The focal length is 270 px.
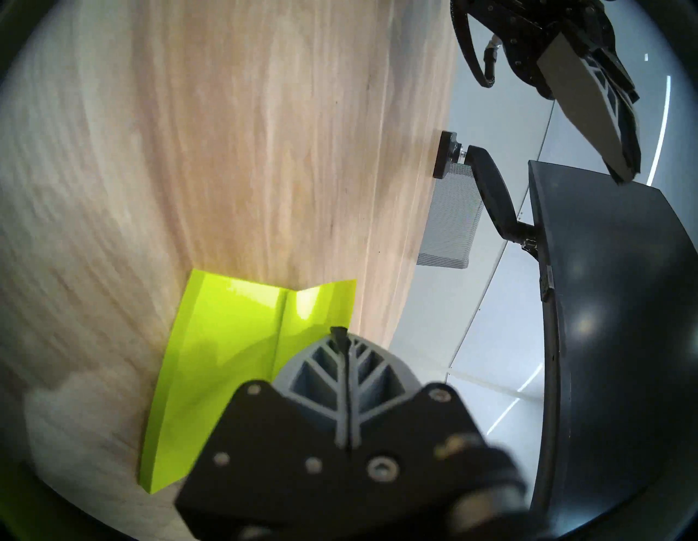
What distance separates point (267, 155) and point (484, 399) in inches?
122.19

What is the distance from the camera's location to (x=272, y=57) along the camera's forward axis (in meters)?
0.074

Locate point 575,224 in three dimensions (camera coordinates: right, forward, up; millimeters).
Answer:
(386, 391, 66)

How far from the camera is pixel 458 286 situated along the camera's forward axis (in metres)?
2.202

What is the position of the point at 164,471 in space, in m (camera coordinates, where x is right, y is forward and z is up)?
(-0.059, 0.069, -0.067)

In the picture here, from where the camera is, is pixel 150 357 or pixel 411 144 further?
pixel 411 144

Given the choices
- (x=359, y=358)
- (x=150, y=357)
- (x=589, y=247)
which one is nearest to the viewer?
(x=150, y=357)

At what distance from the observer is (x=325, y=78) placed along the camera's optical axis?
10.2 centimetres

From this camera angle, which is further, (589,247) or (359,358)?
(589,247)

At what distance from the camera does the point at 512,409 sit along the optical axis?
2.444 metres

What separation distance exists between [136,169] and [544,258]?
1.528ft

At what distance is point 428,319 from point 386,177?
8.097ft

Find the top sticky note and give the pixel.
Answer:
(318, 306)

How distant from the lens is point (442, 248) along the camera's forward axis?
1.152 meters

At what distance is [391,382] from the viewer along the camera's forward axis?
8.5 cm

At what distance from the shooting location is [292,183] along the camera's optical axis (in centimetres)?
10.5

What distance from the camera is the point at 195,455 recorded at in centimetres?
8.2

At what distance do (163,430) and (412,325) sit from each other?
270.1cm
